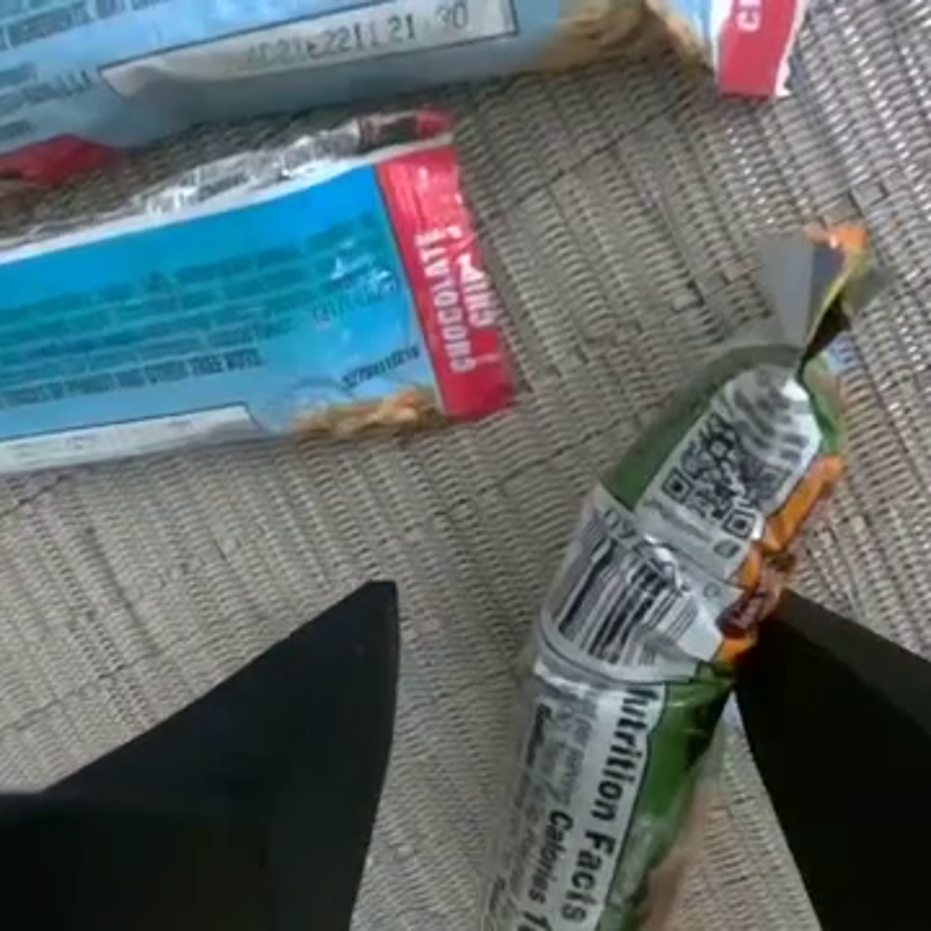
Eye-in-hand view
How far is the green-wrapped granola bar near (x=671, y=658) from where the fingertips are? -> Roughly 1.0 inches.
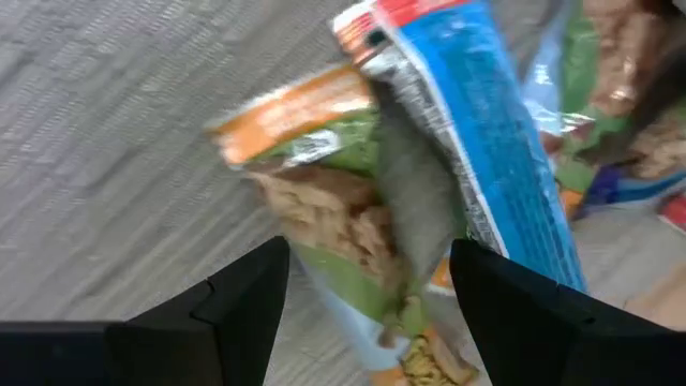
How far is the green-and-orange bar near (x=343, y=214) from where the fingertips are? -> Roughly 1.0 inches.
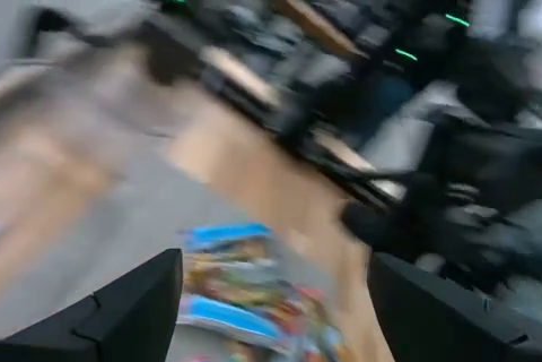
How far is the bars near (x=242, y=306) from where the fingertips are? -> Roughly 13.0 inches.
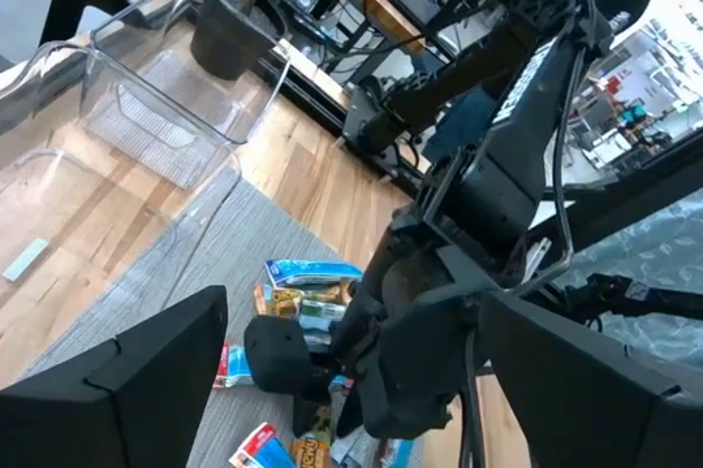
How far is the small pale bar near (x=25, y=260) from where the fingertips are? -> Roughly 12.5 inches.
